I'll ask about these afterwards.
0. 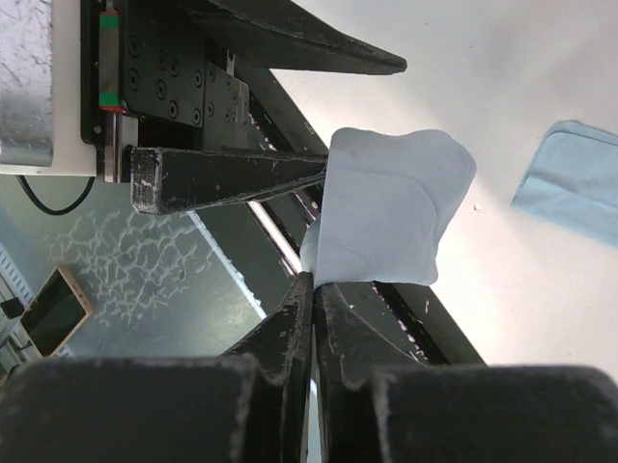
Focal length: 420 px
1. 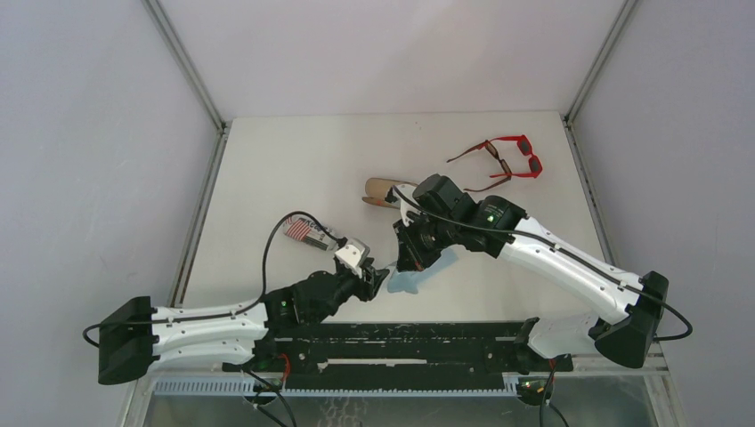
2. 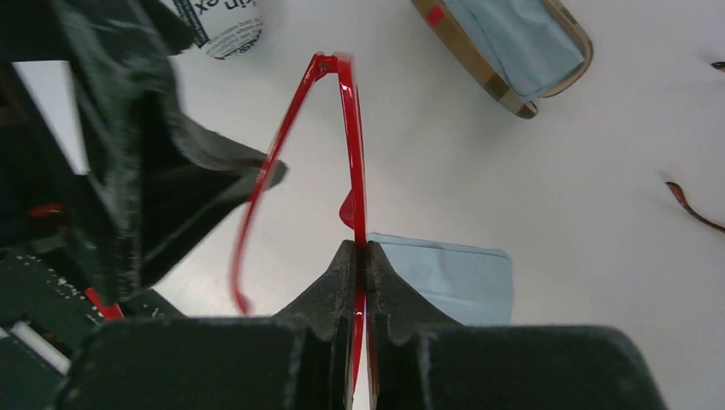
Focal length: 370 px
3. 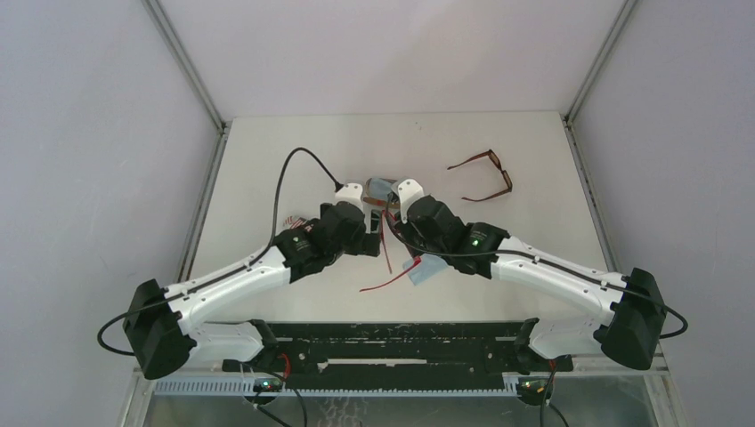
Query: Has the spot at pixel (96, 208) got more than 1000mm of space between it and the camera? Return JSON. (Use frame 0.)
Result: {"answer": false}
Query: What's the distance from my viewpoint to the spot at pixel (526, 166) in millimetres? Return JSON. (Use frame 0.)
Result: {"answer_mm": 297}
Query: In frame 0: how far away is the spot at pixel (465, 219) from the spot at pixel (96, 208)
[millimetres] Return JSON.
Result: {"answer_mm": 429}
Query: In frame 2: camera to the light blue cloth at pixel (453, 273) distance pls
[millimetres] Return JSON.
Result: {"answer_mm": 314}
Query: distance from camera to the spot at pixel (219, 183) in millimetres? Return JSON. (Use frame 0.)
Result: {"answer_mm": 151}
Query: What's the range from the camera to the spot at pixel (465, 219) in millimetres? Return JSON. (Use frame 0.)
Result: {"answer_mm": 325}
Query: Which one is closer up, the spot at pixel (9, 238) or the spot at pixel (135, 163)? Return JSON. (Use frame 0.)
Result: {"answer": "spot at pixel (135, 163)"}
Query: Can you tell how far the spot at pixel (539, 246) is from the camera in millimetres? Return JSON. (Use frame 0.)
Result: {"answer_mm": 305}
